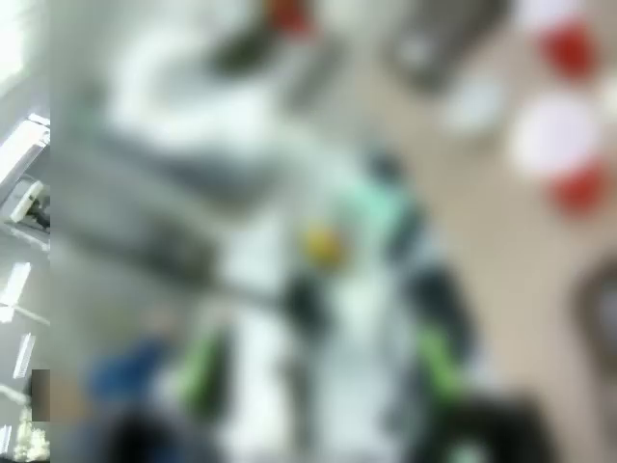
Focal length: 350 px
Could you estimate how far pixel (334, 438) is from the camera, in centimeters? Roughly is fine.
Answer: 61 centimeters
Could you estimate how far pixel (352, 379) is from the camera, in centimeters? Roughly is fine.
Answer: 69 centimeters
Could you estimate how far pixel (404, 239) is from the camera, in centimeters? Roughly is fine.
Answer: 74 centimeters
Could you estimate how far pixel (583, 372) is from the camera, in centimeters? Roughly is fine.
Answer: 25 centimeters
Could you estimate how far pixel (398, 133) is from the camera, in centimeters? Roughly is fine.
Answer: 67 centimeters
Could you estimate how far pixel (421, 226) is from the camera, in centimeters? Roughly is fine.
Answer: 72 centimeters
